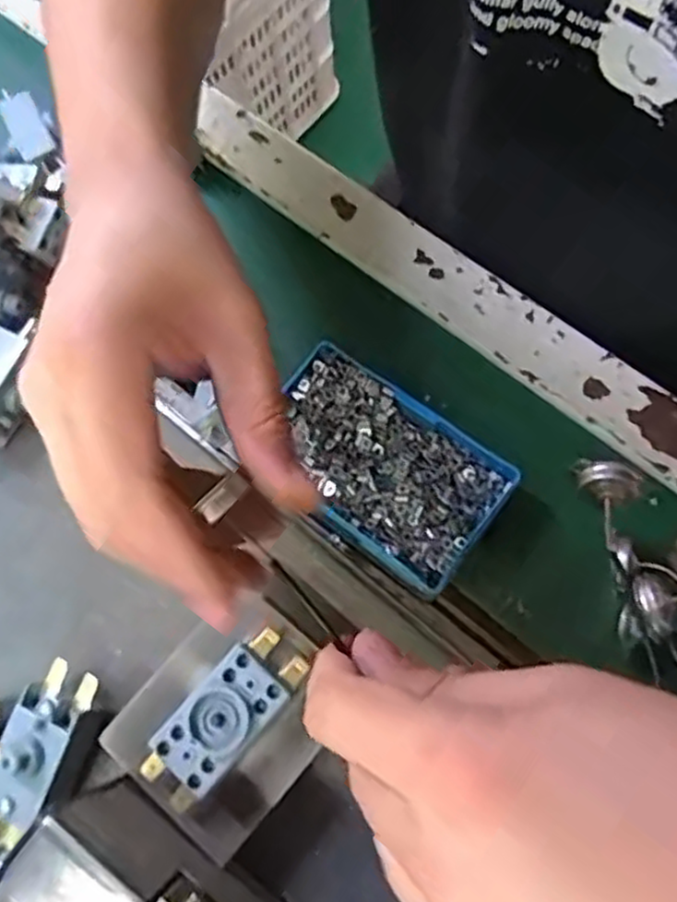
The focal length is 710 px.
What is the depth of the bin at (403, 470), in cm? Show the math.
Edge pixels: (285, 391), (485, 531)
Physical size: about 11.4 cm
Size in the image = sqrt((485 - 285)^2 + (531 - 391)^2) = 244 px
Depth = focal length * physical size / size in the image = 710 * 11.4 / 244 = 33.2 cm
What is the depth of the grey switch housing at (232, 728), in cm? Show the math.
Edge pixels: (297, 632), (162, 784)
Physical size: about 7.3 cm
Size in the image = sqrt((297 - 162)^2 + (784 - 632)^2) = 203 px
Depth = focal length * physical size / size in the image = 710 * 7.3 / 203 = 25.5 cm
